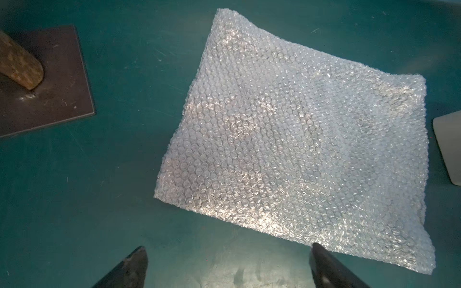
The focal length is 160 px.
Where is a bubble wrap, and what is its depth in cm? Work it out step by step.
Pixel: (296, 154)
Opposite edges: (290, 240), (346, 59)
Size in pixels = √((346 - 290)² + (240 - 59)²) = 189 px
Physical size ≈ 30.1 cm
Depth = focal length · physical size / size in pixels = 160 · 30.1 / 189 = 25.5 cm
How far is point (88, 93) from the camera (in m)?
0.220
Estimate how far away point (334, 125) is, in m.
0.253
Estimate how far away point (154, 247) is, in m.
0.191
